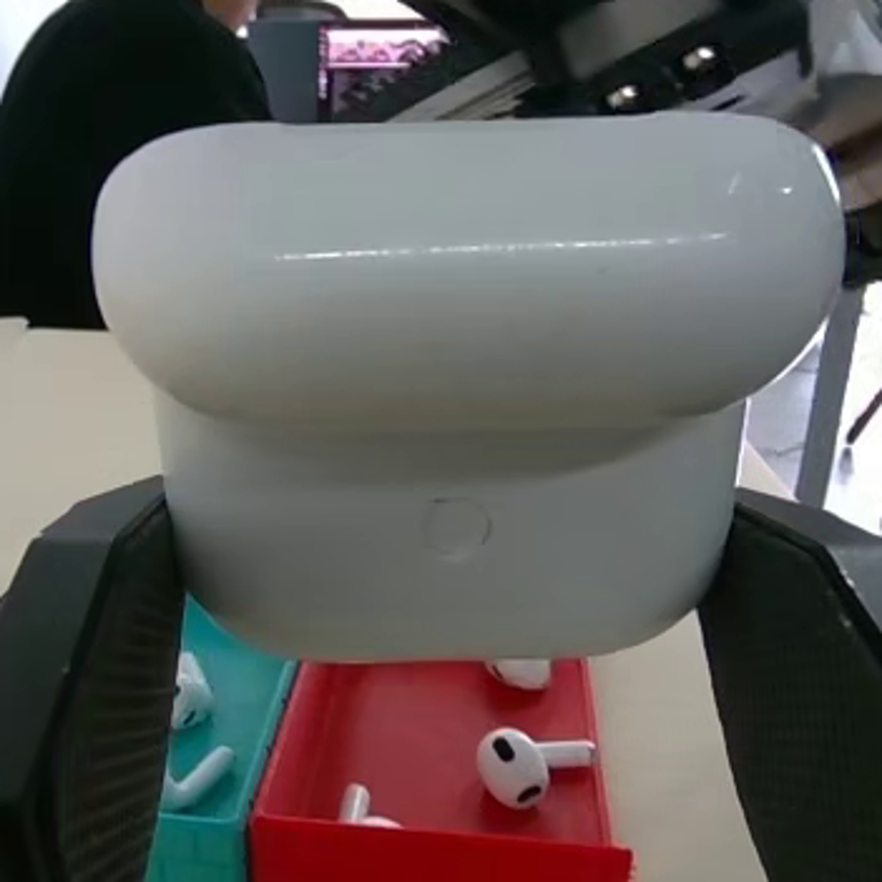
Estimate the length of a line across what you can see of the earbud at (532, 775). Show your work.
Real span: about 1.6 cm
Opposite edges: (528, 805), (538, 745)
Span in pixels = sqrt((538 - 528)^2 + (805 - 745)^2) = 61 px
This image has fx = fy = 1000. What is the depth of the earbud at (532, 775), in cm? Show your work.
Distance from the camera = focal length * real span / span in pixels = 1000 * 1.6 / 61 = 26.2 cm
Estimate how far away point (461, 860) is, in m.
0.202
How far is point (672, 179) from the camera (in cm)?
7.3
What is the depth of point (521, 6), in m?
0.132
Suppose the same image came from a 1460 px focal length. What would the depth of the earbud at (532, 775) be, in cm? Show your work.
Distance from the camera = focal length * real span / span in pixels = 1460 * 1.6 / 61 = 38.3 cm
